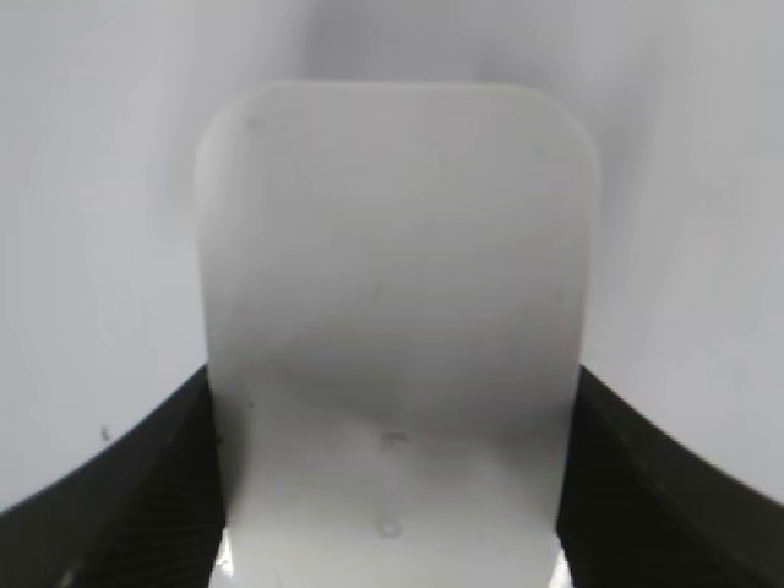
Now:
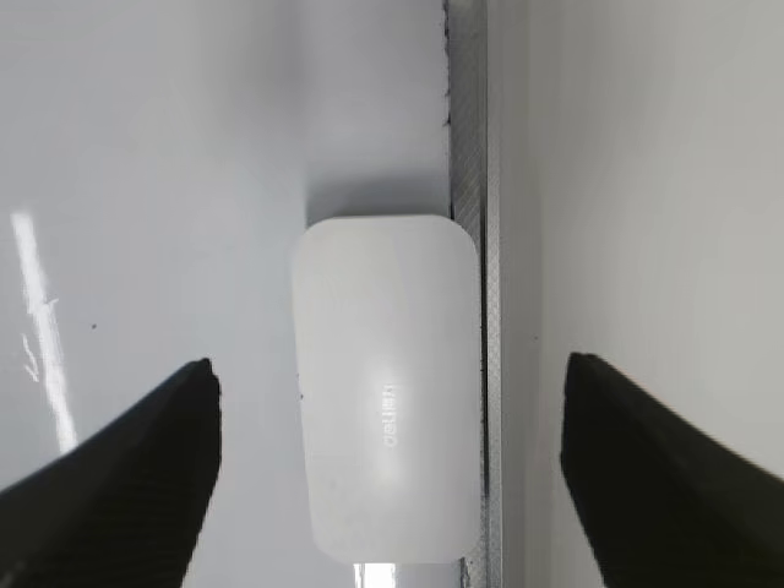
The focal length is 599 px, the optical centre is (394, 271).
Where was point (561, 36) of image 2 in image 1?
out of view
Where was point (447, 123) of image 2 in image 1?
out of view
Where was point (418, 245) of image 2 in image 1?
out of view
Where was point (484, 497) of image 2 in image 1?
out of view
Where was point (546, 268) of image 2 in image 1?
out of view
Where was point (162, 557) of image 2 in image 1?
on the gripper
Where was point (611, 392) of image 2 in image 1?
on the gripper
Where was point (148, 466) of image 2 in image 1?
on the gripper
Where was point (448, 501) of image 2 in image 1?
out of view
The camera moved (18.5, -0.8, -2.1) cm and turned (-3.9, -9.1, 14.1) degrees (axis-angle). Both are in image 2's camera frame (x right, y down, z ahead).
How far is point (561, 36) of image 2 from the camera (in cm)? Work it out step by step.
Match in image 1: out of view, so can't triangulate
Estimated depth ≈ 20.7 cm
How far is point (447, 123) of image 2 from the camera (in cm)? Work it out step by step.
Match in image 1: out of view, so can't triangulate
Estimated depth ≈ 21.4 cm
